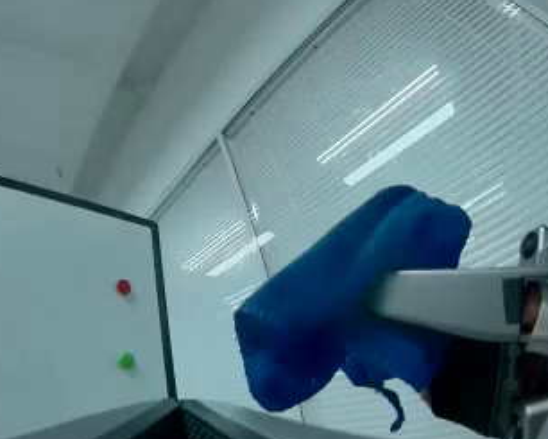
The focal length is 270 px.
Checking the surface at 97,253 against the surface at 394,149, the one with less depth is the surface at 97,253.
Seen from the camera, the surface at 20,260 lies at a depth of 29 cm.
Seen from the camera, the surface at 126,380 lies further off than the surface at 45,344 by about 8 cm.
